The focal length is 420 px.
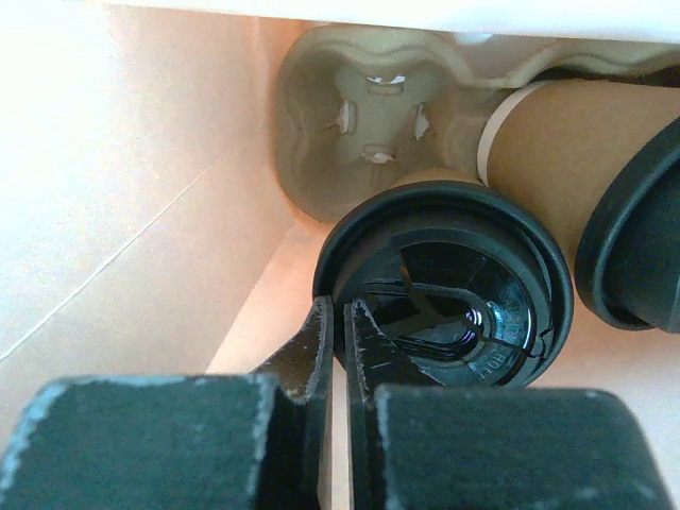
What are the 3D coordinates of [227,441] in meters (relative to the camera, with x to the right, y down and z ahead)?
(-0.009, 0.014, 0.031)

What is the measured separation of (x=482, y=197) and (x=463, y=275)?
27 mm

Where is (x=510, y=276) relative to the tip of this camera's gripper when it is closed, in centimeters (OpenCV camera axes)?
(5.6, -0.9, -1.3)

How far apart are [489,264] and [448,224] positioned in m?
0.019

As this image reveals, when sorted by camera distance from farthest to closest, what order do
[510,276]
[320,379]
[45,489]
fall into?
[510,276], [320,379], [45,489]

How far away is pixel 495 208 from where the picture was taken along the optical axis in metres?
0.142

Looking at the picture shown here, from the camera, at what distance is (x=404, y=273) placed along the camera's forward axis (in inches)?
5.58

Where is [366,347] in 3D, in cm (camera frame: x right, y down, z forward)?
(0.5, 2.2, 9.5)

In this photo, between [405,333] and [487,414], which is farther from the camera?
[405,333]

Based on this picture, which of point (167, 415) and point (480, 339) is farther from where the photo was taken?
point (480, 339)

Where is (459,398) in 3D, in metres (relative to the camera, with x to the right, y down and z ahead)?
(0.009, 0.012, 0.033)

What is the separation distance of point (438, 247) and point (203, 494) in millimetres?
118

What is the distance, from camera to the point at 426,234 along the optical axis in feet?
0.450

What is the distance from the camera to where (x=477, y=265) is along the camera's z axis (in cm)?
13.8

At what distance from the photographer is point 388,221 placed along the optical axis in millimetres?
147

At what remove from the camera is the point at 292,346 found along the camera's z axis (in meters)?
0.097

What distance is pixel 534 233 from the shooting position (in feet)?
0.457

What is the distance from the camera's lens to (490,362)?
0.145 metres

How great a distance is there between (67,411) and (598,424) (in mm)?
42

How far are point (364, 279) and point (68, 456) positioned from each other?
116 millimetres

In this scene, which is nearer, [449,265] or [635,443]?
[635,443]

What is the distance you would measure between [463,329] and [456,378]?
0.018 meters

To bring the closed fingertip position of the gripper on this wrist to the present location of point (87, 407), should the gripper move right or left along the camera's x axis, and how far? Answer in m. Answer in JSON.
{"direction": "left", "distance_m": 0.019}

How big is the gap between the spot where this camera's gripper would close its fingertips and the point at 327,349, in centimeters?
5.3

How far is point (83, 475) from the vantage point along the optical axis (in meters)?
0.030

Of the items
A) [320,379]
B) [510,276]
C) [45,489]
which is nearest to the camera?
[45,489]
